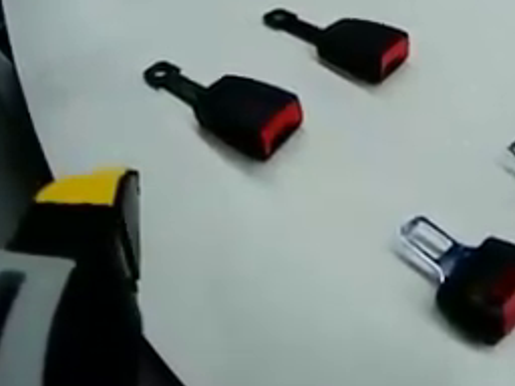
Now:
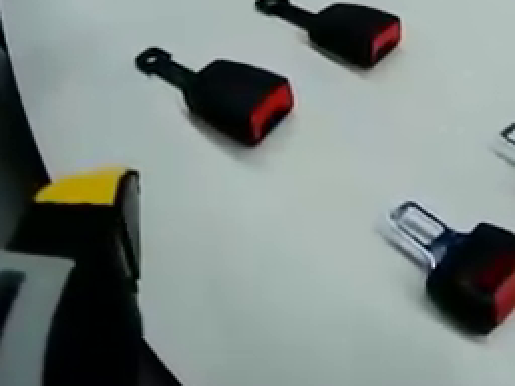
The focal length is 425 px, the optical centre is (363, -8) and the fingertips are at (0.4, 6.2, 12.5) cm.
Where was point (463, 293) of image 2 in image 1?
[472, 306]
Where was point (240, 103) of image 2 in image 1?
[250, 119]
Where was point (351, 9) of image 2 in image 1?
[359, 24]
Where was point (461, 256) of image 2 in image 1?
[470, 269]
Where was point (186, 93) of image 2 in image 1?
[196, 108]
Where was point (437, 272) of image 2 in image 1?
[446, 285]
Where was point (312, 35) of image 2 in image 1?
[321, 50]
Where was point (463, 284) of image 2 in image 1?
[473, 297]
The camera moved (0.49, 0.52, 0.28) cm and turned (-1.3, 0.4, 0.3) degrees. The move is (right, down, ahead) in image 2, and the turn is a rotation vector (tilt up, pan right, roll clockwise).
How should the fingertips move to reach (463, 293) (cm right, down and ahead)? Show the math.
Same point in image 1: (472, 306)
Lens distortion: too large to triangulate
Depth ~ 15.9 cm
Right of the camera ~ 4.7 cm
Down from the camera ~ 14.2 cm
Offset = (right, down, depth) - fingertips = (4.7, 14.2, 15.9) - (0.4, 6.2, 12.5) = (4.3, 8.0, 3.4) cm
Would the fingertips close on that exact spot? no
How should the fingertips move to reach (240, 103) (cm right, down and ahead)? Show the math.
Same point in image 1: (250, 119)
Lens distortion: small
Without the rotation = (250, 119) rotated by (1.3, -0.4, -0.3) degrees = (248, 109)
Disparity in x = 248 - 240 = 8 px, too small to triangulate
Depth ~ 26.2 cm
Right of the camera ~ -8.0 cm
Down from the camera ~ 7.2 cm
Offset = (right, down, depth) - fingertips = (-8.0, 7.2, 26.2) - (0.4, 6.2, 12.5) = (-8.4, 1.0, 13.7) cm
Would the fingertips close on that exact spot? no
